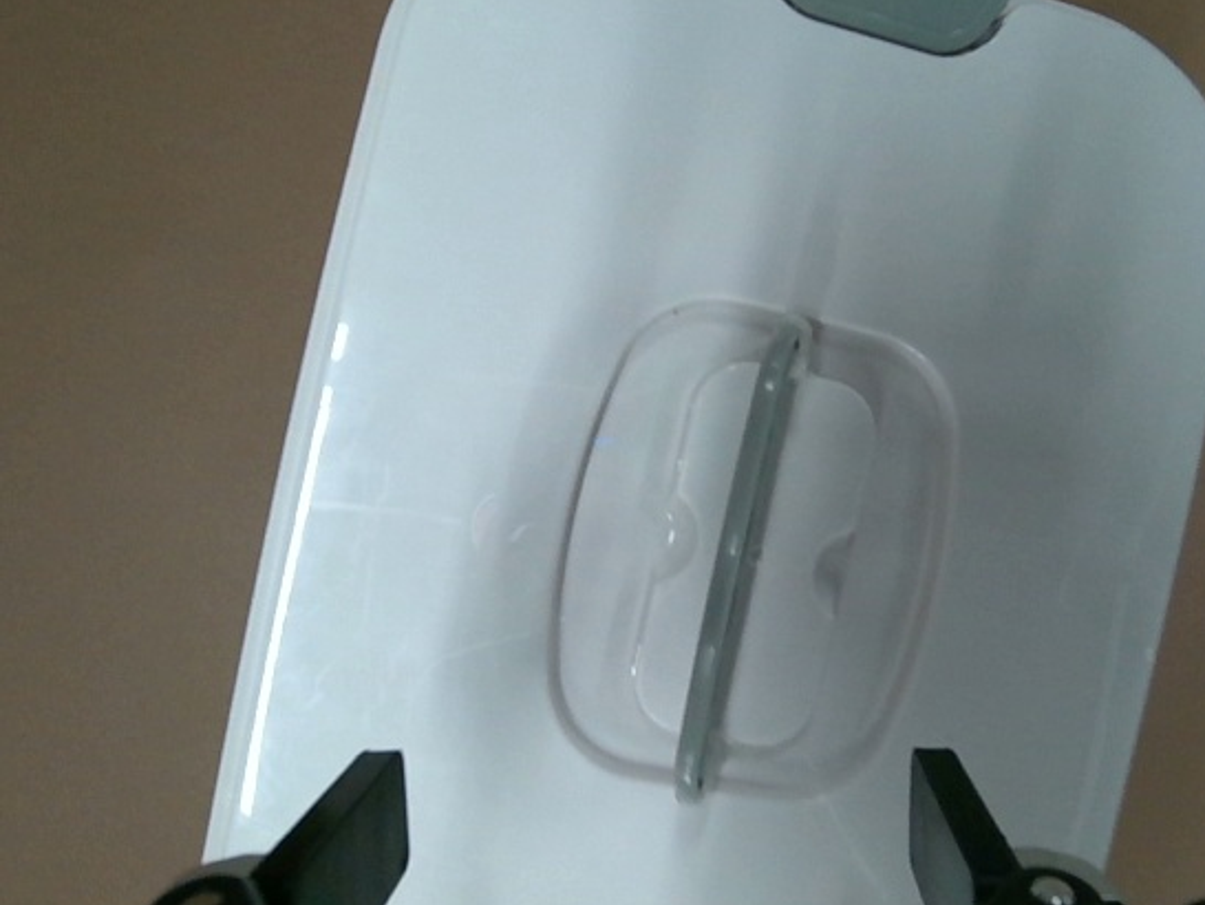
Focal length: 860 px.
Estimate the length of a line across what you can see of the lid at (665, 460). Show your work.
Physical size ≈ 23.9 cm
Opposite edges: (298, 381), (1174, 571)
Size in the image = √((1174 - 298)² + (571 - 381)²) = 896 px
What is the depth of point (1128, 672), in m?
0.25
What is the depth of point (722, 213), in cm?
21.1
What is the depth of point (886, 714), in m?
0.23
